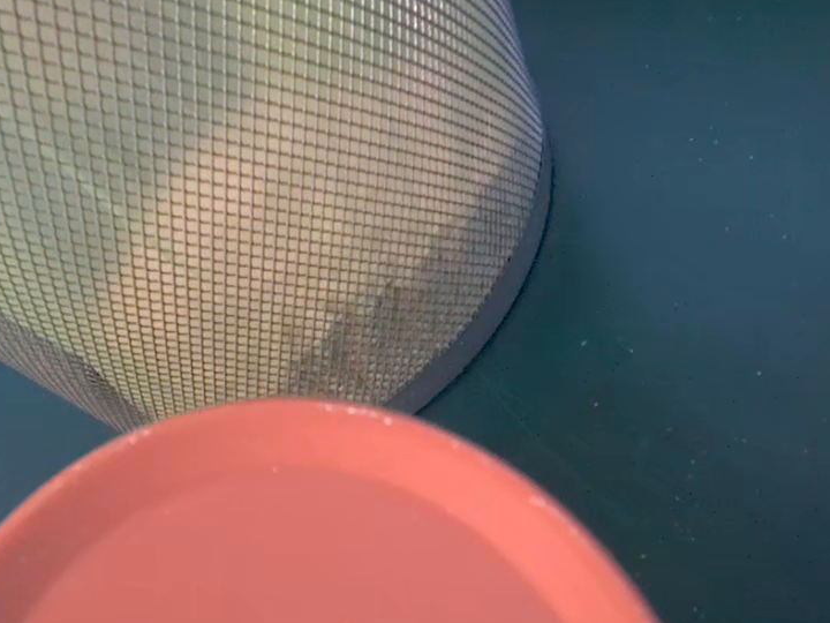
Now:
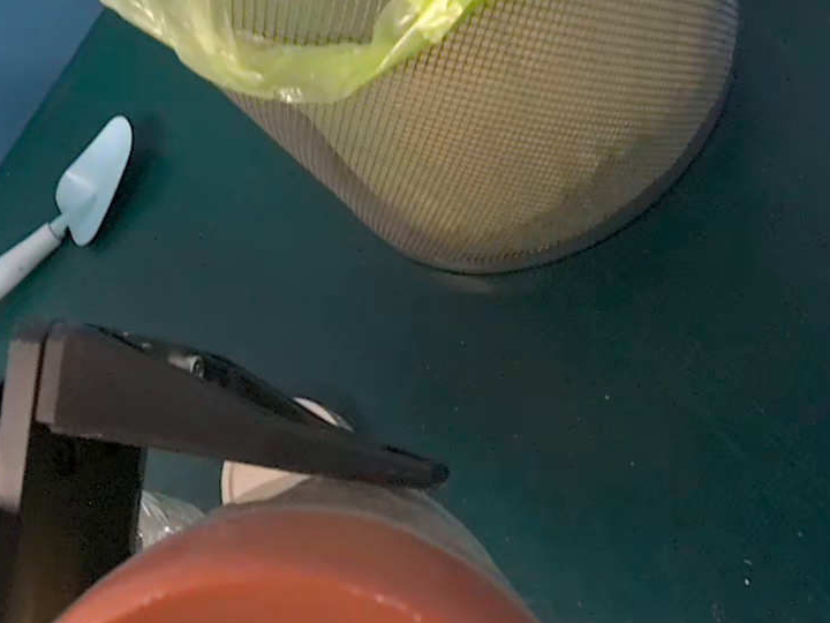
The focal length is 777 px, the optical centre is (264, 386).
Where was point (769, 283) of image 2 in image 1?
[596, 497]
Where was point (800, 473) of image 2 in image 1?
out of view
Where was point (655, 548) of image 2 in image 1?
out of view
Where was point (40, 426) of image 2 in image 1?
moved
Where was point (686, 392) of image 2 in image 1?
out of view
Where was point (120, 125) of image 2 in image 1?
out of view
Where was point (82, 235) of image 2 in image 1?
out of view
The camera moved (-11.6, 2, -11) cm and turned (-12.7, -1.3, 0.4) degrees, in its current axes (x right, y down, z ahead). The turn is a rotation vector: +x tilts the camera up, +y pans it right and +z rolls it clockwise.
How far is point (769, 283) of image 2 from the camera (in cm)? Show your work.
In image 1: (596, 497)
Lens distortion: small
With the camera's turn undone = (596, 497) rotated by (12.7, 1.3, -0.4) degrees = (615, 322)
Disparity in x = 615 - 769 = -154 px
Pixels from centre = 615 - 264 = 351 px
Depth = (focal length * move right - pixels from centre * move ahead) / disparity = (777 * (-11.6) - 351 * (-11)) / (-154) = (-9013.2 - (-3861)) / (-154) = -5152.2 / (-154) = 33.5 cm
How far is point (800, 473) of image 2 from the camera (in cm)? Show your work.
In image 1: out of view, so can't triangulate
Estimated depth ≈ 30.8 cm
